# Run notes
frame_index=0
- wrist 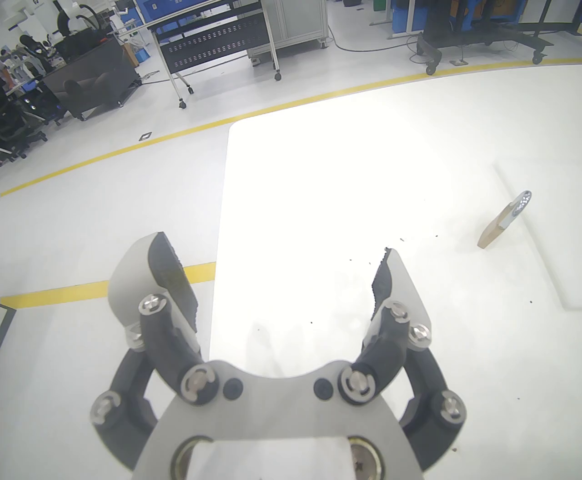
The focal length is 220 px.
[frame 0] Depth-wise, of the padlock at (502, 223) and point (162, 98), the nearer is the padlock at (502, 223).
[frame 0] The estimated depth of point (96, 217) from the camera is 153 centimeters.
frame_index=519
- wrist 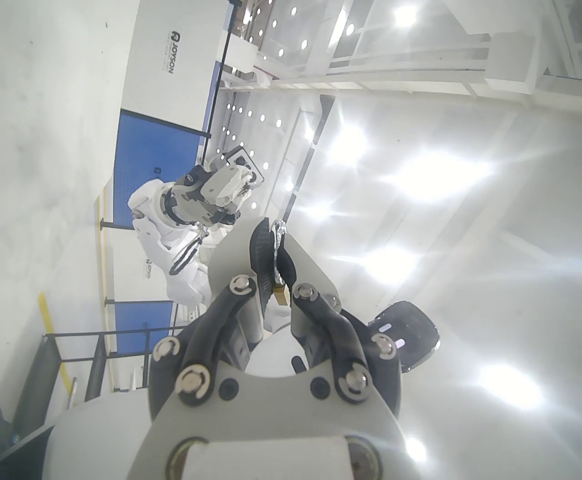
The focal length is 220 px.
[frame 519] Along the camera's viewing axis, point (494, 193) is 277 centimeters out.
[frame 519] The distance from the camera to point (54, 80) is 18 centimeters.
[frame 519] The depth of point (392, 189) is 410 centimeters.
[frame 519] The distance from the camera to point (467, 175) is 307 centimeters.
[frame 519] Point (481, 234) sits 286 centimeters from the camera.
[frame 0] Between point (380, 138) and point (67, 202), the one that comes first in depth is point (380, 138).
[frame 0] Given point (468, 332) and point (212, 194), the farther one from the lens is point (212, 194).
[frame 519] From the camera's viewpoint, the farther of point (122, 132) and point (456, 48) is point (456, 48).
